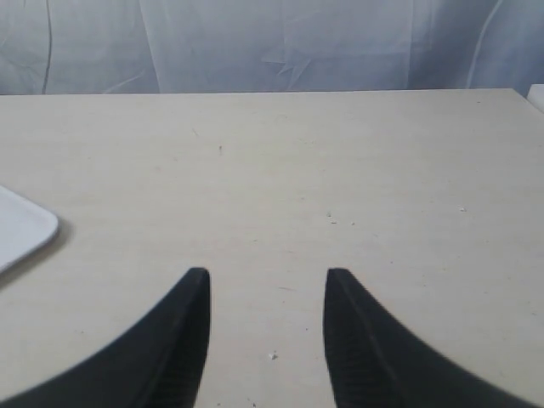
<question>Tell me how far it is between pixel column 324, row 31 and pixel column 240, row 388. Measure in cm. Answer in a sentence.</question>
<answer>In the real scene, pixel column 324, row 31 and pixel column 240, row 388 are separated by 61.2 cm, point to point.</answer>
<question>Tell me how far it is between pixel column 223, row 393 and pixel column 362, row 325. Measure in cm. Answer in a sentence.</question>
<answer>In the real scene, pixel column 223, row 393 and pixel column 362, row 325 are separated by 21.2 cm, point to point.</answer>
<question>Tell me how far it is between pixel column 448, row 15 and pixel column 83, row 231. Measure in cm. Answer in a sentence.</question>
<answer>In the real scene, pixel column 448, row 15 and pixel column 83, row 231 are separated by 64.8 cm, point to point.</answer>
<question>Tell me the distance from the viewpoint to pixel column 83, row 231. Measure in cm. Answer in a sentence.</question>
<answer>The range from the camera to pixel column 83, row 231 is 39.8 cm.</answer>
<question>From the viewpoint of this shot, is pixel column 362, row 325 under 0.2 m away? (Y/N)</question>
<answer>Y</answer>
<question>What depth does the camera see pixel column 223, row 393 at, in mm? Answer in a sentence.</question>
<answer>From the lens, pixel column 223, row 393 is about 266 mm away.</answer>
